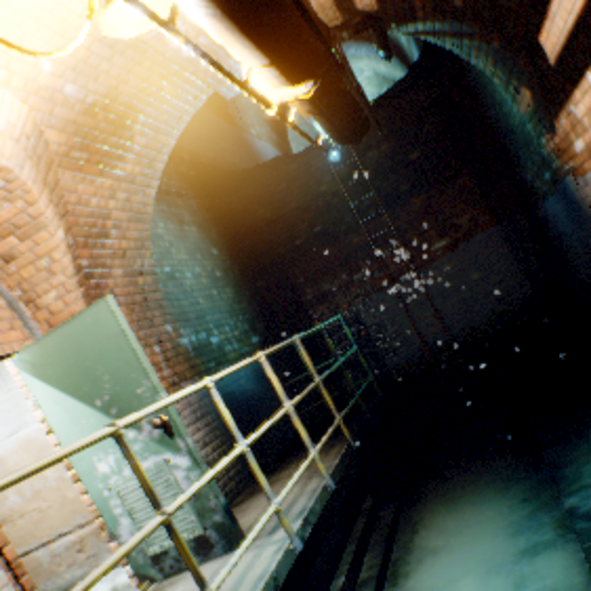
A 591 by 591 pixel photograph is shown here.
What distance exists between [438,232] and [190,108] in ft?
17.8

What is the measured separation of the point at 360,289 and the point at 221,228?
2537 millimetres

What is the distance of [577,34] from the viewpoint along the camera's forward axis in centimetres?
409

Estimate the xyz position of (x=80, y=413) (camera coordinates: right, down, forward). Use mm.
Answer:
(-1629, 944, 5363)

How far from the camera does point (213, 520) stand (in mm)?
5027

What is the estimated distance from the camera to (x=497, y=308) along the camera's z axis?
437 inches

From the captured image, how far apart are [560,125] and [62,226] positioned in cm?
426

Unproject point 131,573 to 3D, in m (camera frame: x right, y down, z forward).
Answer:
(-1.31, 2.28, 5.45)

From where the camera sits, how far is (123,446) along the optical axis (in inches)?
133

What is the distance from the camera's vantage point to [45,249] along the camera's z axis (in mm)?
5718

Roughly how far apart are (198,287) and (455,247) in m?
4.46

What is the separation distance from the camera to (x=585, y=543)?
4.07 m

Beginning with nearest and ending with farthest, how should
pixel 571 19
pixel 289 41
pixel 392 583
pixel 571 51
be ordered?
pixel 289 41 < pixel 571 19 < pixel 571 51 < pixel 392 583

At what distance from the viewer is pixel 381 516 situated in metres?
6.85

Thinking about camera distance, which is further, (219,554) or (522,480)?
(522,480)

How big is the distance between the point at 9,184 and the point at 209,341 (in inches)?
153

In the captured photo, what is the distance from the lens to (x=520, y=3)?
4559 millimetres

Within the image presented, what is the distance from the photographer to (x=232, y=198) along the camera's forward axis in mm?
11976

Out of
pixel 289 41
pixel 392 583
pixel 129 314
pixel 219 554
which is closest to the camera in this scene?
pixel 289 41

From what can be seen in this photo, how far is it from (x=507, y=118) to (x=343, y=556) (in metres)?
5.77

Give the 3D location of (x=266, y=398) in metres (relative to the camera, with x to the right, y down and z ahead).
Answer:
(-0.37, 1.49, 9.44)

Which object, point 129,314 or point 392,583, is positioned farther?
point 129,314

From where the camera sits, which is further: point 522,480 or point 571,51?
point 522,480
